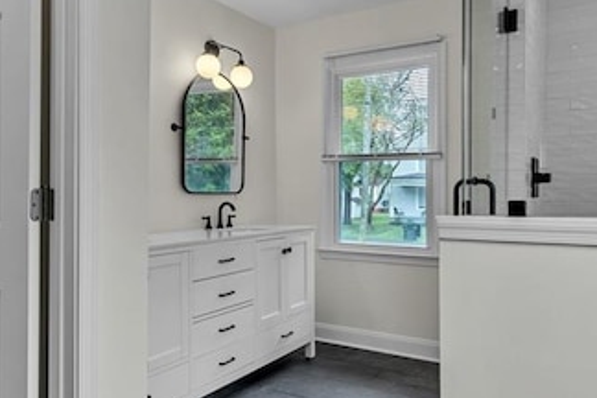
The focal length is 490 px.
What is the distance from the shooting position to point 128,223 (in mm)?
1489

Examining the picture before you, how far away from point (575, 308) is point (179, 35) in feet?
9.06

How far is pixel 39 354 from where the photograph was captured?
4.54 ft

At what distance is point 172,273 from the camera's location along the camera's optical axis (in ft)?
7.64

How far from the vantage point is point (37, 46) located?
136 cm

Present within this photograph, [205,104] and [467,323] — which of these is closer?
[467,323]

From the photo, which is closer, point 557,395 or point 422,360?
point 557,395

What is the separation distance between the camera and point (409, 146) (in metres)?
3.52

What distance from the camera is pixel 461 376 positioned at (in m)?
1.52

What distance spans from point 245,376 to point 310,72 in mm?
2318

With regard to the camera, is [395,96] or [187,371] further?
[395,96]

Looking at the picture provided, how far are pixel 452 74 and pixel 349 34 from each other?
869 millimetres

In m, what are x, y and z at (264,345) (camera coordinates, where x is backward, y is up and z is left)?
(-2.95, -0.90, 0.20)

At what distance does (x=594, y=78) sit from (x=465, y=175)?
0.97m

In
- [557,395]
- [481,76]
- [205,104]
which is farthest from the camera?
[205,104]

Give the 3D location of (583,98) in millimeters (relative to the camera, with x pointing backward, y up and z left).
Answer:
(-2326, 487, -1391)

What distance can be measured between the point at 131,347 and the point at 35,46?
896 millimetres

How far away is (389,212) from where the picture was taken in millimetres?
3626

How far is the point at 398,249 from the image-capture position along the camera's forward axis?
354cm

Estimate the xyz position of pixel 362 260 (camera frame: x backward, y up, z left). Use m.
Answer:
(-3.70, -0.48, -0.50)

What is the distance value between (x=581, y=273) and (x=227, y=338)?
1.86m

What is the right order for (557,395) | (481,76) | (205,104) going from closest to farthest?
(557,395)
(481,76)
(205,104)

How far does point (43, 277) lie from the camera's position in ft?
4.55
